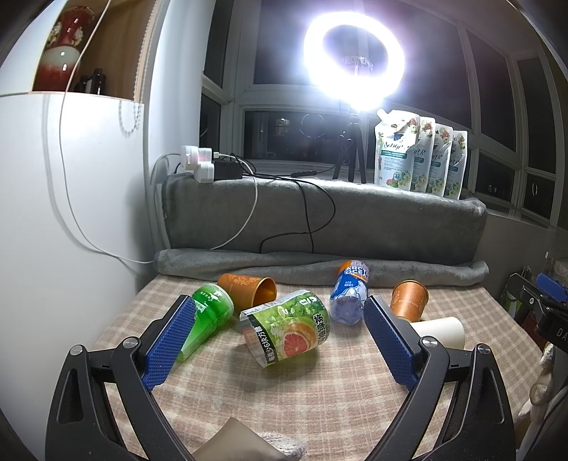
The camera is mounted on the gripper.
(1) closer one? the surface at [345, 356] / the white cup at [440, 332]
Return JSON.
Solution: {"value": "white cup at [440, 332]"}
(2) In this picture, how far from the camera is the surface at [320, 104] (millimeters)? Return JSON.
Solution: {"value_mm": 996}
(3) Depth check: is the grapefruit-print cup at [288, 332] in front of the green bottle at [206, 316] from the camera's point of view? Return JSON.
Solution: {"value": true}
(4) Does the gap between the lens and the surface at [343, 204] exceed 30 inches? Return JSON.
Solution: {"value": false}
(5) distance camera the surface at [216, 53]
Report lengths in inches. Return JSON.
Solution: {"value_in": 31.5}
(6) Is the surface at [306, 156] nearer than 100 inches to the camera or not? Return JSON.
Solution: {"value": true}
